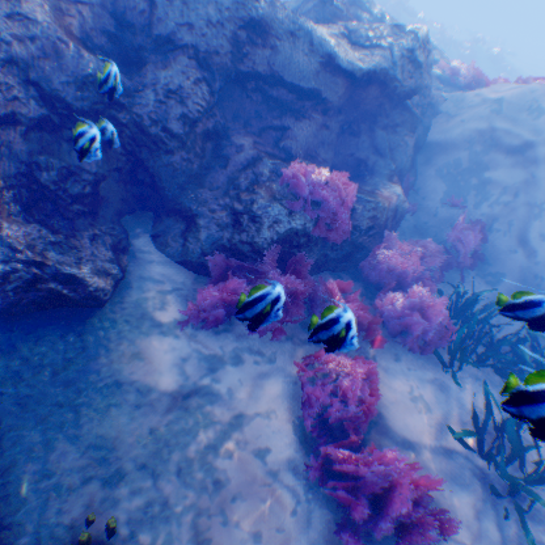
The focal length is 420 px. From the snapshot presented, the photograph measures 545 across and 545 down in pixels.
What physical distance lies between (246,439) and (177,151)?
4.14 meters

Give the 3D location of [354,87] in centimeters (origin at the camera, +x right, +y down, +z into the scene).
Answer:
(157, -353, 775)

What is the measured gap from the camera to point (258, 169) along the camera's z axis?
6609 mm

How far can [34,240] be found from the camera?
4971mm

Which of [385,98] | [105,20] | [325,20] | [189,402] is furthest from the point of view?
[325,20]

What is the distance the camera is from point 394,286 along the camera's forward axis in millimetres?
7404

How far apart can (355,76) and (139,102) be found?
3.92 m

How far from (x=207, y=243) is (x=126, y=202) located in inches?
59.9

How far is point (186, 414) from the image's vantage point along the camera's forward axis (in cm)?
471

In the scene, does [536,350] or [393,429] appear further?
[536,350]

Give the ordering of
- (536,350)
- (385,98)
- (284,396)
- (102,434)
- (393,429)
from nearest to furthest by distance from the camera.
(102,434) → (284,396) → (393,429) → (536,350) → (385,98)

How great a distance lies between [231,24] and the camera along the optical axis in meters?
6.51

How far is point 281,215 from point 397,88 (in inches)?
170

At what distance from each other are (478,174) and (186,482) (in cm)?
910

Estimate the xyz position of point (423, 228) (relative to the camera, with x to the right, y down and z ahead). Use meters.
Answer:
(3.61, -1.06, 9.77)

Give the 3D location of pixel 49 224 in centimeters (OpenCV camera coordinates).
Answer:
(-273, -60, 526)

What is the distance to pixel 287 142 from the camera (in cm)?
754

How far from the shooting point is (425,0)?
208 ft

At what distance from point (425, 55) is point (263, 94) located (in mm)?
3717

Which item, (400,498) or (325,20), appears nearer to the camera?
(400,498)

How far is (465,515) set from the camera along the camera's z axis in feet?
17.1

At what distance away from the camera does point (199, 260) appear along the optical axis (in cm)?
606

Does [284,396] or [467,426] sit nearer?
[284,396]
